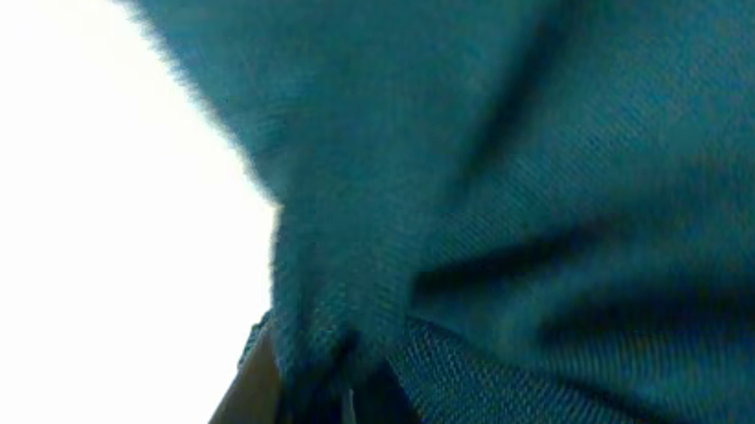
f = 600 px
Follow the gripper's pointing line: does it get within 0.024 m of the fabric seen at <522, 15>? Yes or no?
No.
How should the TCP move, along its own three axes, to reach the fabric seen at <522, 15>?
Right 0.039 m, up 0.045 m, forward 0.036 m.
